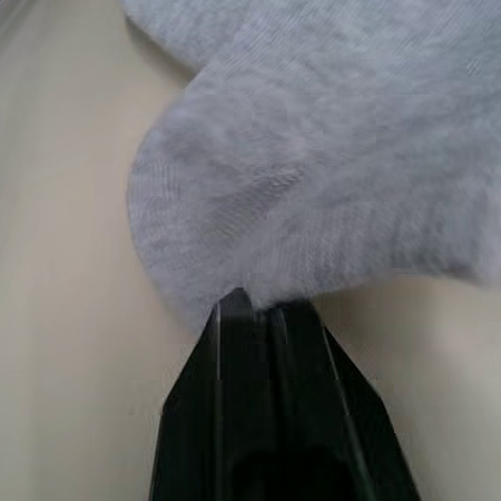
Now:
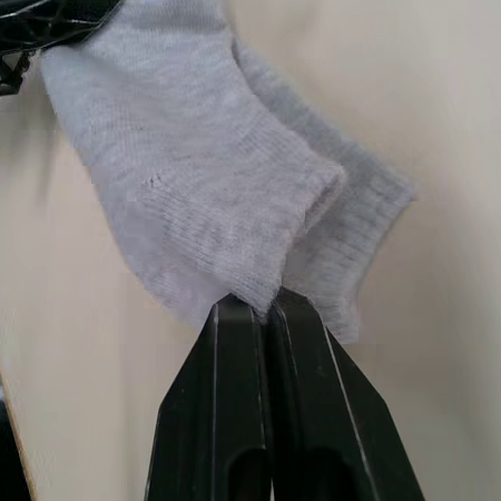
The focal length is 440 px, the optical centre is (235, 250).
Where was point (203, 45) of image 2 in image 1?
out of view
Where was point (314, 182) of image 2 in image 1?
moved
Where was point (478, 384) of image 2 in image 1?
out of view
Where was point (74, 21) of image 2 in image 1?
out of view
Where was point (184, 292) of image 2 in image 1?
moved
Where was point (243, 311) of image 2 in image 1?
on the gripper
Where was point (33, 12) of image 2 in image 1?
out of view
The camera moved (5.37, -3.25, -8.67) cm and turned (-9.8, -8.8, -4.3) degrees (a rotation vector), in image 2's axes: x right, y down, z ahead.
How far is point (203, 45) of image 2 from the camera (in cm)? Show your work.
Match in image 1: out of view, so can't triangulate
Estimated depth ~ 16.4 cm
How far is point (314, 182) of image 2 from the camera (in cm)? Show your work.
Match in image 1: it moved, so can't triangulate
Estimated depth ~ 11.6 cm
